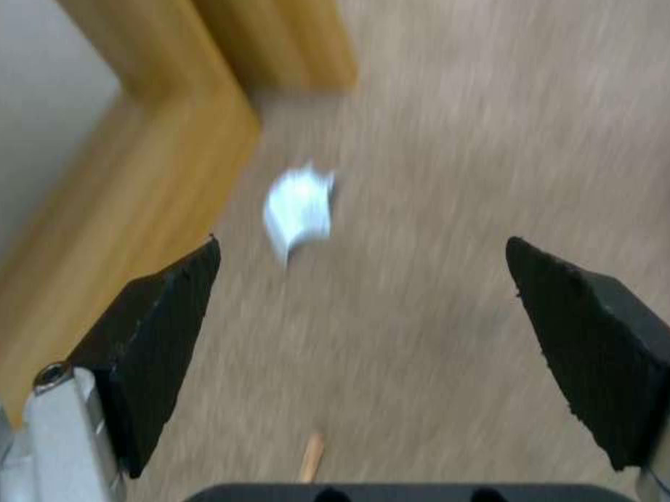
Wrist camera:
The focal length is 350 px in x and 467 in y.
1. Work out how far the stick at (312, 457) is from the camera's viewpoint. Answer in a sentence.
Seen from the camera, the stick at (312, 457) lies at a depth of 35.3 centimeters.
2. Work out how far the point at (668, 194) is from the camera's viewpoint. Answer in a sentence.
Seen from the camera, the point at (668, 194) lies at a depth of 31.9 centimeters.
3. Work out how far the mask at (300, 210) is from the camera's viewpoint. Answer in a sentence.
Seen from the camera, the mask at (300, 210) lies at a depth of 49.2 centimeters.
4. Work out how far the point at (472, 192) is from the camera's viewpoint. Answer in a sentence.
Seen from the camera, the point at (472, 192) lies at a depth of 40.9 centimeters.
